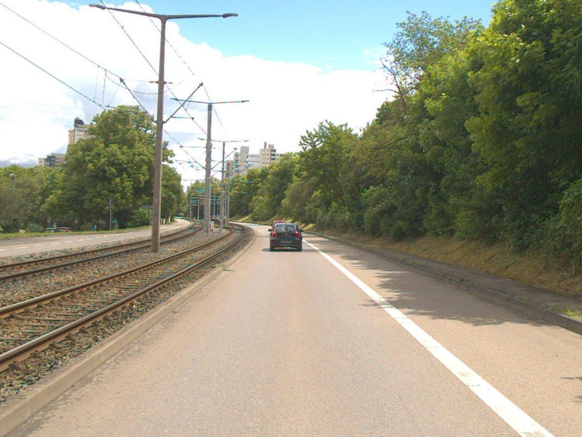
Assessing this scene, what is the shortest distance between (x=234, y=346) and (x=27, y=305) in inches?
213

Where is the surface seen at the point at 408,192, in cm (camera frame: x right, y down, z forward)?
(614, -128, 3651)

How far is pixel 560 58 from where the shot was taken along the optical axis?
49.4 feet

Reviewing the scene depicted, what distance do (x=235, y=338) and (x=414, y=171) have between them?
27186 mm

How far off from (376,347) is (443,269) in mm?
13561

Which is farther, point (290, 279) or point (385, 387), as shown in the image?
point (290, 279)

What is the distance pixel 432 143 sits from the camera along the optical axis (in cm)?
3117

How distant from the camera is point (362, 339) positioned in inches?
370

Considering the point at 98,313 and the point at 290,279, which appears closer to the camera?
the point at 98,313

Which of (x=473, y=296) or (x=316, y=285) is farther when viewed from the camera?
(x=316, y=285)

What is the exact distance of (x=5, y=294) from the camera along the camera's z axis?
47.8 feet

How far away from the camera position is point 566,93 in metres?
14.9

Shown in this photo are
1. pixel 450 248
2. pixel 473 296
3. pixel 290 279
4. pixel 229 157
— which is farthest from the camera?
pixel 229 157

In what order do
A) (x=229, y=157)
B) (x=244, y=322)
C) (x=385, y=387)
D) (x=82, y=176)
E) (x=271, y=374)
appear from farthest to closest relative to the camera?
(x=82, y=176), (x=229, y=157), (x=244, y=322), (x=271, y=374), (x=385, y=387)

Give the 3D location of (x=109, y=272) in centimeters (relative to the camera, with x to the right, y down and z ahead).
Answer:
(-524, 150, 2058)

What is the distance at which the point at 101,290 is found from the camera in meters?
16.5

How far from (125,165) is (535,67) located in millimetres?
65387

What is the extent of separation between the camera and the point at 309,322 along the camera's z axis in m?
10.9

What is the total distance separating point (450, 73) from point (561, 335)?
70.5 feet

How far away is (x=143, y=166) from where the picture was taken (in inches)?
3081

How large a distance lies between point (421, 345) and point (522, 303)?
4922 mm

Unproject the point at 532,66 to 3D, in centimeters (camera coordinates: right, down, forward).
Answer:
(558, -334, 1608)

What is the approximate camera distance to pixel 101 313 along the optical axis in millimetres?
11549
